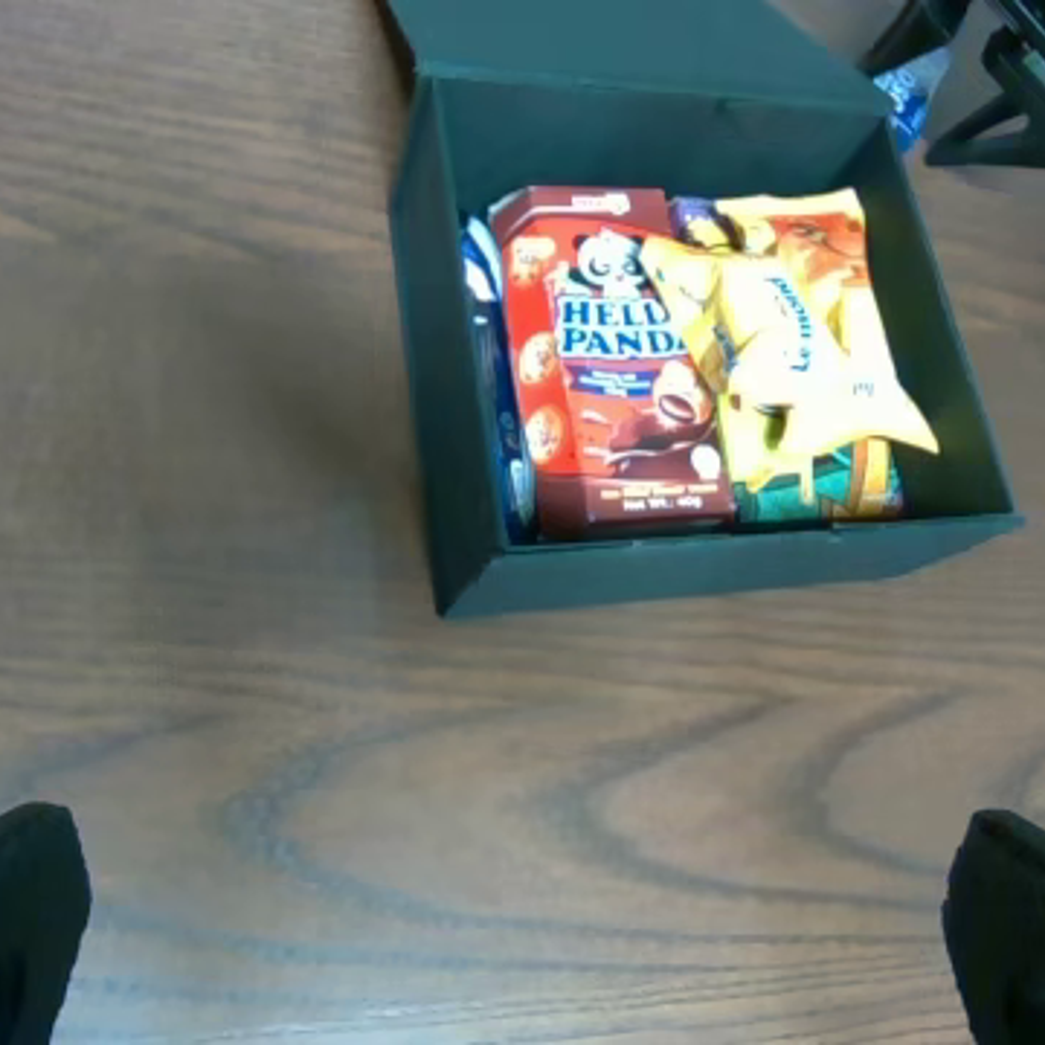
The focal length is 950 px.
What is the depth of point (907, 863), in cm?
36.8
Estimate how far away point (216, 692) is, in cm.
32.3
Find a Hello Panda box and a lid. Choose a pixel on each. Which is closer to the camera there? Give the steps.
Hello Panda box: pixel (613, 402), depth: about 34.6 cm
Lid: pixel (724, 47), depth: about 39.9 cm
Comparison: 34.6 < 39.9
Closer to the camera: Hello Panda box
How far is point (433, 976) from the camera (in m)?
0.312
